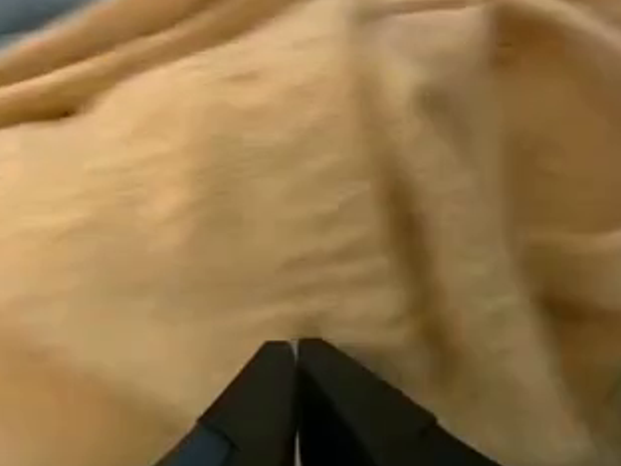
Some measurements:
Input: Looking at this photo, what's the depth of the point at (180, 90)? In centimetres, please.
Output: about 10.8 centimetres
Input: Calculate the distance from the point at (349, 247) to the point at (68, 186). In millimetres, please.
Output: about 51 millimetres
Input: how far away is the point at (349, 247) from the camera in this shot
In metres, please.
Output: about 0.098 metres
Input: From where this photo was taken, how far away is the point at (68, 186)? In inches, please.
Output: about 4.3 inches
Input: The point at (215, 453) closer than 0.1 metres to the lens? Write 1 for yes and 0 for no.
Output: 1
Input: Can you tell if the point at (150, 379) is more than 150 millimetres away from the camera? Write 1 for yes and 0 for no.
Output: 0
